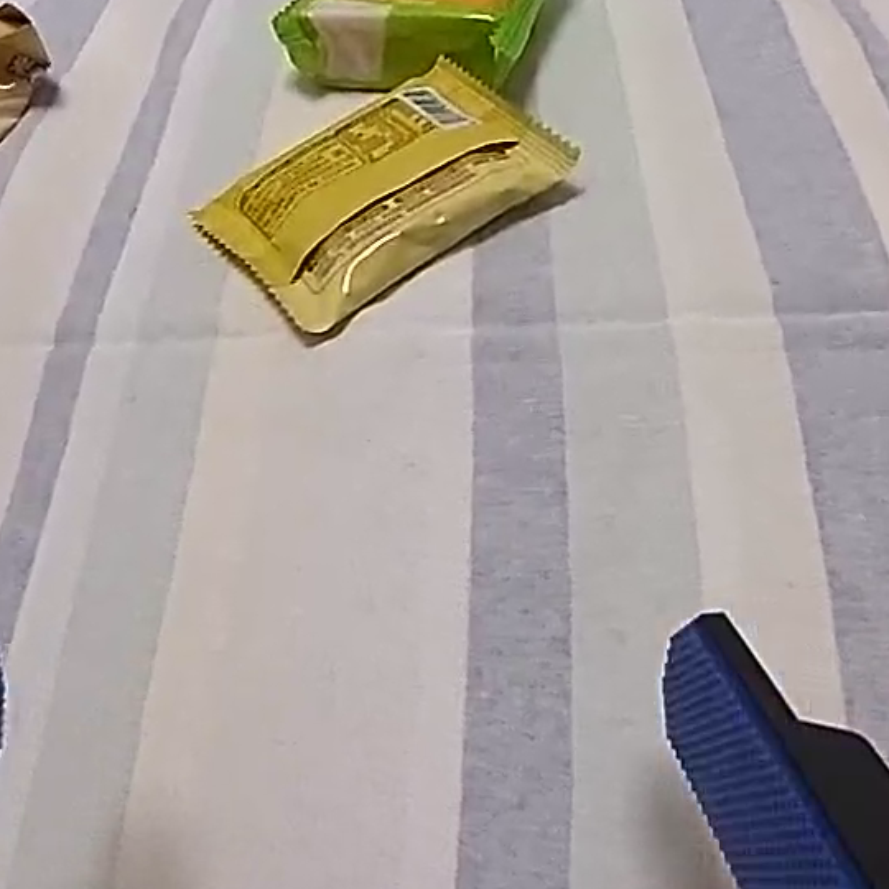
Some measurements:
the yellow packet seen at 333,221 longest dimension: 74 mm.
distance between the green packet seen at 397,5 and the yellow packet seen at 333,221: 72 mm.
